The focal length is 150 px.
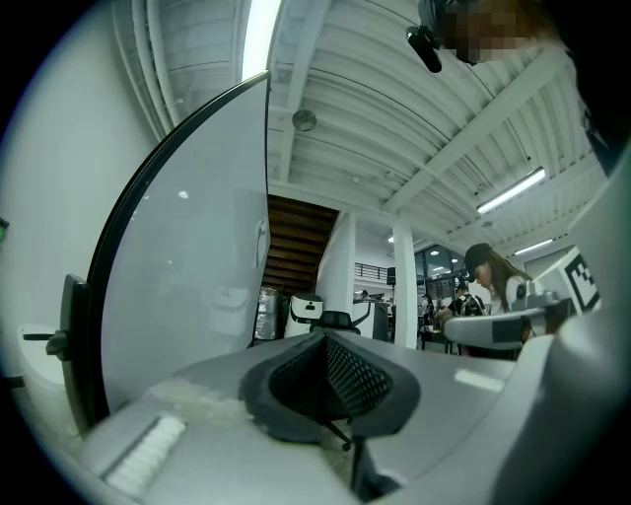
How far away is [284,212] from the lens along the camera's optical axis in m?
2.426

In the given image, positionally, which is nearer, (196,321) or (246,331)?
(196,321)

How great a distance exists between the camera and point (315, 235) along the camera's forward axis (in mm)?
2749

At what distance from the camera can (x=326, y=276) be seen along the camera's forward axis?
2.680 meters

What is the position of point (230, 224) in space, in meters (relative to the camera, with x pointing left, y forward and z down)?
(0.266, 0.407, -0.089)

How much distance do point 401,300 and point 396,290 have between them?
177 millimetres

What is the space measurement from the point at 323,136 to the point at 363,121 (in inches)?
17.36

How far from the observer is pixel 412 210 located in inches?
88.81

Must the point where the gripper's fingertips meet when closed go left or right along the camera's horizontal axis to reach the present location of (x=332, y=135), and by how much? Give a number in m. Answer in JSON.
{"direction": "right", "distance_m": 0.146}

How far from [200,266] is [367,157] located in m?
1.921

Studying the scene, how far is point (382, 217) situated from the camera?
220.5cm

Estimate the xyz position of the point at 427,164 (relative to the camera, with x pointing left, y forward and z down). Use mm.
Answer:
(-1324, 1408, -1091)

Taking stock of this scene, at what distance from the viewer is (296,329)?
83.54 inches

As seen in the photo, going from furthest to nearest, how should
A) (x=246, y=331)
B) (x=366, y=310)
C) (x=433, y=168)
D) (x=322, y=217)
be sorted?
(x=322, y=217), (x=366, y=310), (x=433, y=168), (x=246, y=331)

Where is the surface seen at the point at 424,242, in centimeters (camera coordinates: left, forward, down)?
(-393.1, 483.7, -43.4)

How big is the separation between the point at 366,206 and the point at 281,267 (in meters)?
1.991

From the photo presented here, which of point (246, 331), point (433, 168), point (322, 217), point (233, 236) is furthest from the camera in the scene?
point (322, 217)

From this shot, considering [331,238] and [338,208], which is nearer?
[338,208]

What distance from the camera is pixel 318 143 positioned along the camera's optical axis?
4.747 ft

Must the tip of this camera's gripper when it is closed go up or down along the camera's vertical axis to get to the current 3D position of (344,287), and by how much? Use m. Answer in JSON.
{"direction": "down", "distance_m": 0.397}

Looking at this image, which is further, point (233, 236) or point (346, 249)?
point (346, 249)

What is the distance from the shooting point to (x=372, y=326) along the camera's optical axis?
1.996m

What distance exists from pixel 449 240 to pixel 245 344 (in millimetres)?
3768

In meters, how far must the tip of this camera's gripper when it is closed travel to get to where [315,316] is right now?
2.360

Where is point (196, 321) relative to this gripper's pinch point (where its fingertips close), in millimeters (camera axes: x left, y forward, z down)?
(287, 159, 101)

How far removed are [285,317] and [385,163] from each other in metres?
2.828

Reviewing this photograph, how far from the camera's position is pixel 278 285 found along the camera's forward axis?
3040 mm
